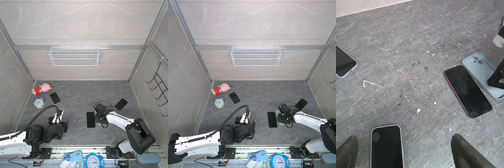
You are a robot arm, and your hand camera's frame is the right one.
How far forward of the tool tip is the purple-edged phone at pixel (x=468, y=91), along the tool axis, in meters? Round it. 0.20 meters
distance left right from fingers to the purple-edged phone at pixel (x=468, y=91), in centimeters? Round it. right by 19 centimeters
